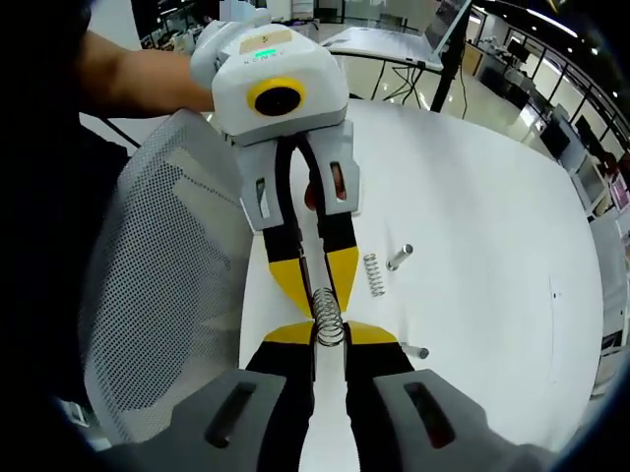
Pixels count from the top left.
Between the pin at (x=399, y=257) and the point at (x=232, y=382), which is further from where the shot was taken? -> the pin at (x=399, y=257)
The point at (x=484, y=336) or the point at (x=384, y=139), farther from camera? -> the point at (x=384, y=139)
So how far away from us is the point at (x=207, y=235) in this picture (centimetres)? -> 25 cm
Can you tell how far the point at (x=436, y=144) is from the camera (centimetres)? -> 36 cm
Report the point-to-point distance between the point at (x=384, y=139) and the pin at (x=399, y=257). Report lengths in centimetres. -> 26 cm
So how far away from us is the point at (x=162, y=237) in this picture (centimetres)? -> 18 cm
